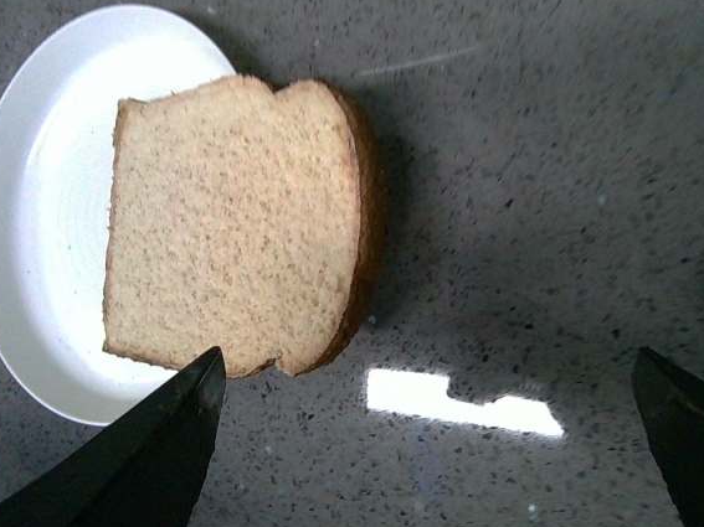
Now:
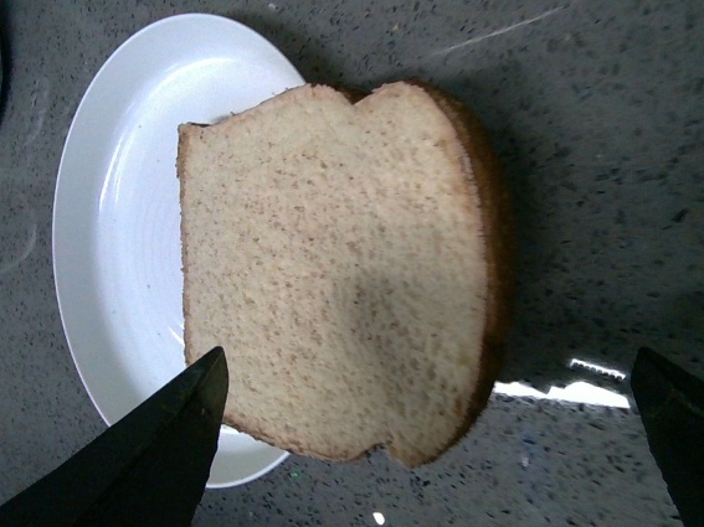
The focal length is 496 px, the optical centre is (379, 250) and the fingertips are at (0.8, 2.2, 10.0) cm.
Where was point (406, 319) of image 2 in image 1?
[300, 260]
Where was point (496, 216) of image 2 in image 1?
[371, 183]
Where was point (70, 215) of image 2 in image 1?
out of view
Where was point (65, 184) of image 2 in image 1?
out of view
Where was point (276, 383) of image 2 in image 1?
[189, 320]
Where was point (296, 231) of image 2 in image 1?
[218, 193]
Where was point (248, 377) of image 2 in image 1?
[164, 318]
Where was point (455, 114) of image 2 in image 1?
[348, 107]
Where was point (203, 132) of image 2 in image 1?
[142, 107]
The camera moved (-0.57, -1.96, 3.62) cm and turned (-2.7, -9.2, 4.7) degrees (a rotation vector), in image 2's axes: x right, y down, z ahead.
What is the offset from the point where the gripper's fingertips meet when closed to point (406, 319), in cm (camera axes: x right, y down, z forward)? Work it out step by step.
Same point in image 1: (300, 260)
Lens distortion: small
Without the rotation = (300, 260) rotated by (2.7, 9.2, -4.7) degrees = (380, 240)
Disparity in y = 240 - 319 = -79 px
Pixels from centre = 240 - 250 = -10 px
Depth = (focal length * move down - pixels from centre * move ahead) / disparity = (496 * (-1.96) - (-10) * 3.62) / (-79) = (-972.16 - (-36.2)) / (-79) = -935.96 / (-79) = 11.8 cm
Right of the camera = (x - centre x) * depth / focal length = (406 - 379) * 11.8 / 496 = 0.6 cm
Down from the camera = (y - centre y) * depth / focal length = (319 - 250) * 11.8 / 496 = 1.6 cm
Offset = (right, down, depth) - fingertips = (0.6, 1.6, 11.8) - (0.8, 2.2, 10.0) = (-0.2, -0.6, 1.8) cm
Is that point where the fingertips would close? no
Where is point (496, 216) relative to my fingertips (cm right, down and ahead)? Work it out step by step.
Same point in image 1: (371, 183)
Lens distortion: small
Without the rotation = (371, 183) rotated by (2.7, 9.2, -4.7) degrees = (445, 156)
Disparity in y = 156 - 216 = -60 px
Pixels from centre = 156 - 250 = -94 px
Depth = (focal length * move down - pixels from centre * move ahead) / disparity = (496 * (-1.96) - (-94) * 3.62) / (-60) = (-972.16 - (-340.28)) / (-60) = -631.88 / (-60) = 10.5 cm
Right of the camera = (x - centre x) * depth / focal length = (496 - 379) * 10.5 / 496 = 2.5 cm
Down from the camera = (y - centre y) * depth / focal length = (216 - 250) * 10.5 / 496 = -0.7 cm
Offset = (right, down, depth) - fingertips = (2.5, -0.7, 10.5) - (0.8, 2.2, 10.0) = (1.7, -2.9, 0.5) cm
Is that point where the fingertips would close? no
